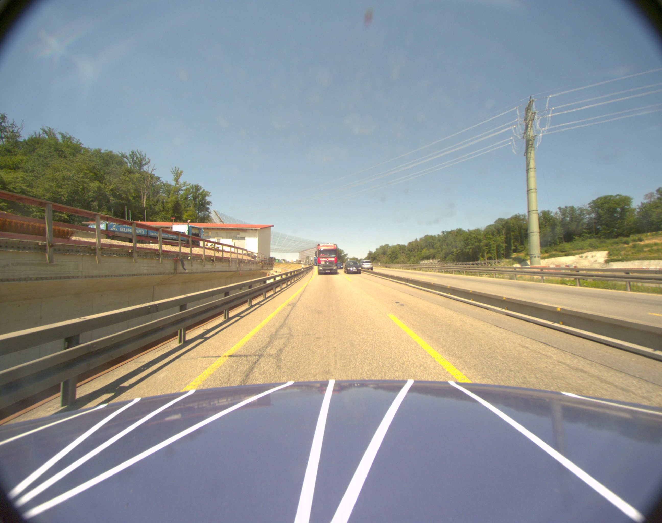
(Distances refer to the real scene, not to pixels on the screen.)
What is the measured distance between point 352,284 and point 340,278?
5.64 meters

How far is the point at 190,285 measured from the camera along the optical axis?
662 inches

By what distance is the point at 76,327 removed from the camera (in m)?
9.01

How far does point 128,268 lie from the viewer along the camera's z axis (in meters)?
10.1

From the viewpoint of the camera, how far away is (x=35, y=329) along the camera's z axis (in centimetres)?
773

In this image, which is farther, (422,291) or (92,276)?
(422,291)

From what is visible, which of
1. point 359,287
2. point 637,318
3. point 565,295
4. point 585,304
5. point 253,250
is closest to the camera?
point 637,318

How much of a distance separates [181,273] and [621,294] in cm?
2153

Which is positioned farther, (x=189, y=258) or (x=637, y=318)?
(x=189, y=258)

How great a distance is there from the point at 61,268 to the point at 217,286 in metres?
13.9

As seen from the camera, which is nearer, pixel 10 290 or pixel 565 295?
pixel 10 290

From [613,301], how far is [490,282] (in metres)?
7.51

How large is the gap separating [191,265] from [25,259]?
7948 mm

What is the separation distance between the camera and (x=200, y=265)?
1605 centimetres

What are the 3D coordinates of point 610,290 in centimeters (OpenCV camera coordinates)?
(1319, 124, 1105)

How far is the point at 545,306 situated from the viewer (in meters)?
7.83

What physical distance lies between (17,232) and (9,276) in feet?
5.98

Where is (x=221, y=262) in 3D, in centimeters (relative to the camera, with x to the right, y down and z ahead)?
(-922, -11, 1938)

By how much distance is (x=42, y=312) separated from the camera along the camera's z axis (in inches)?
312

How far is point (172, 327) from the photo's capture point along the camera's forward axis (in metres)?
3.92

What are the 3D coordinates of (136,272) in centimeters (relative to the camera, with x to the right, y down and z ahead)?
(-886, 37, 1053)

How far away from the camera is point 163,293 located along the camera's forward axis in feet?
45.5

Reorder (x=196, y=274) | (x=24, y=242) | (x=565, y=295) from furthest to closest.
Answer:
(x=196, y=274) > (x=565, y=295) > (x=24, y=242)
